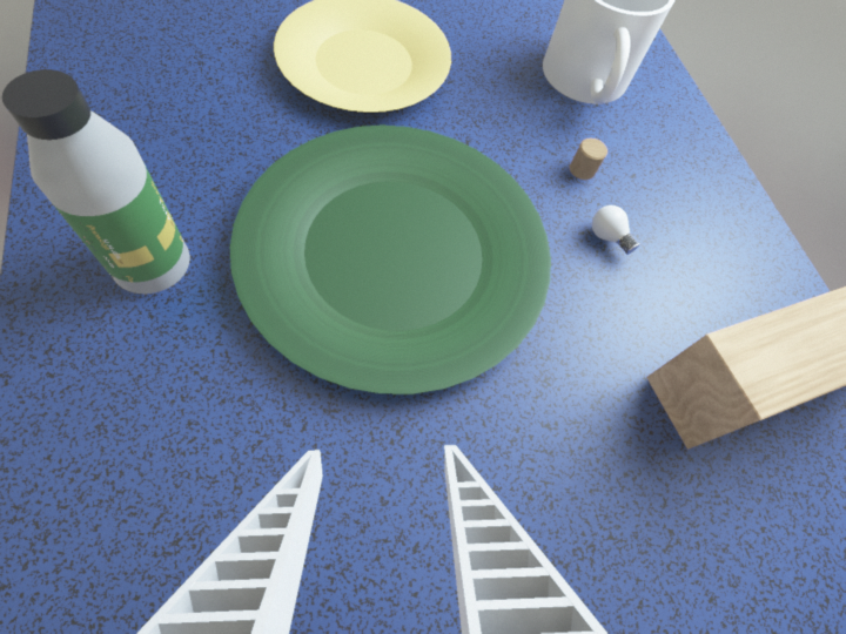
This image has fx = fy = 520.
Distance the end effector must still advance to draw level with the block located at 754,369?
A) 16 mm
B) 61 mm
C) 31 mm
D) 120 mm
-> D
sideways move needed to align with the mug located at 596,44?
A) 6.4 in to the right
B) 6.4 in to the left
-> A
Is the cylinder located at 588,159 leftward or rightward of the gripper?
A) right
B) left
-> A
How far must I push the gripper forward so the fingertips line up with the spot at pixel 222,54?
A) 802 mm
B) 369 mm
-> B
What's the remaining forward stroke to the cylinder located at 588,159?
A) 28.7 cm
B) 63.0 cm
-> A
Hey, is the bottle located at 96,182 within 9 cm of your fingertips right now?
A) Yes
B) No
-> B
